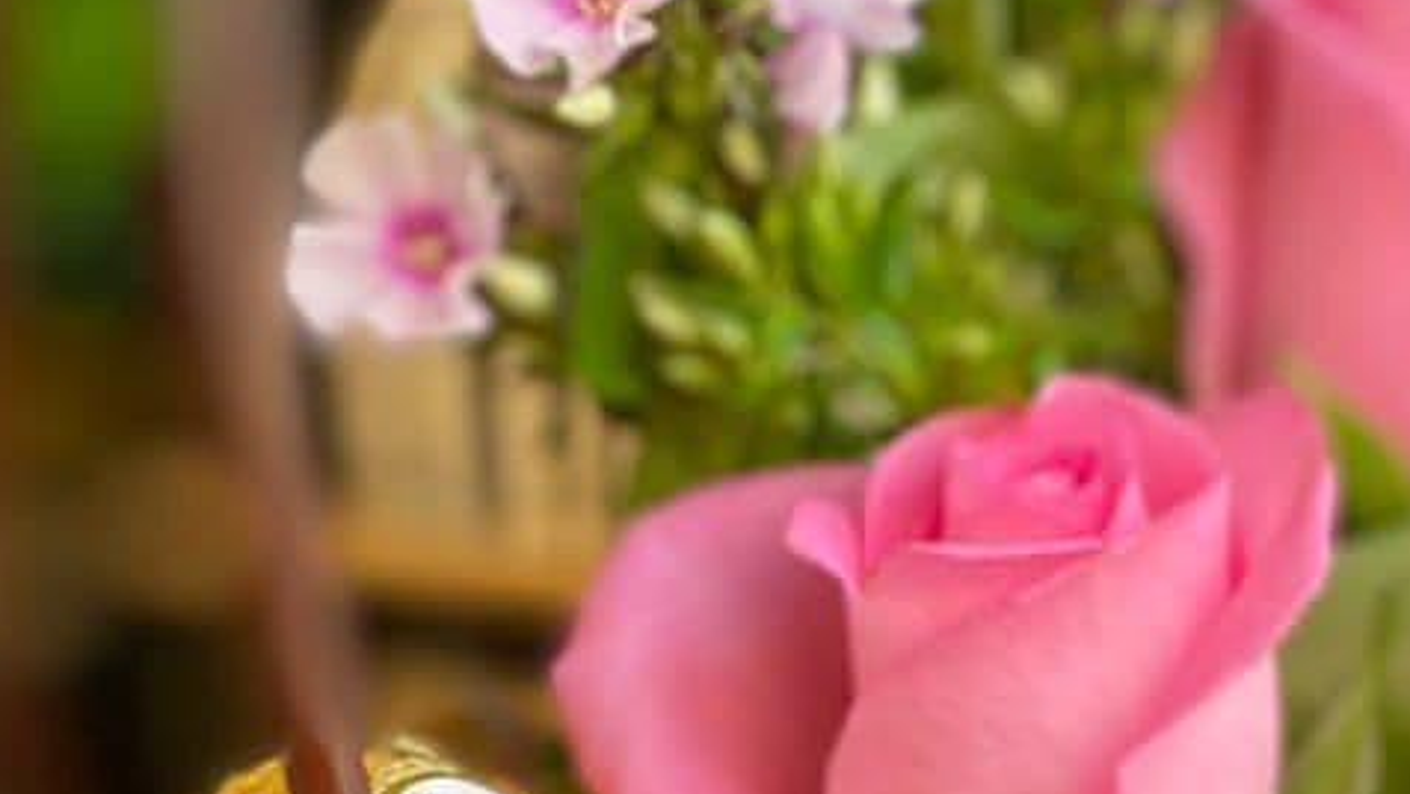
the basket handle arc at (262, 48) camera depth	34.6 centimeters.
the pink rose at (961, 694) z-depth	38.5 centimeters.
